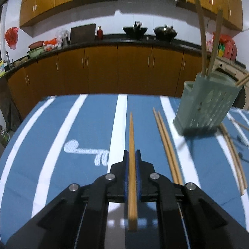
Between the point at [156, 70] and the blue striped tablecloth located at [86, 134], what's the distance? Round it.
128 cm
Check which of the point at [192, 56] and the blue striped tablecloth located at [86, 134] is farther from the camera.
the point at [192, 56]
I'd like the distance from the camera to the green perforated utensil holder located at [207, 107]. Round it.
19 cm
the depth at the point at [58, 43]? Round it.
136 cm
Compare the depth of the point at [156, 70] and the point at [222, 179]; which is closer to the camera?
the point at [222, 179]
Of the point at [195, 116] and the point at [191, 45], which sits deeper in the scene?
the point at [191, 45]
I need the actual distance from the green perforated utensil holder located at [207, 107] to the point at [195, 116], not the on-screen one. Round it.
3 cm
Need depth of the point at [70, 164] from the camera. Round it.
19 cm
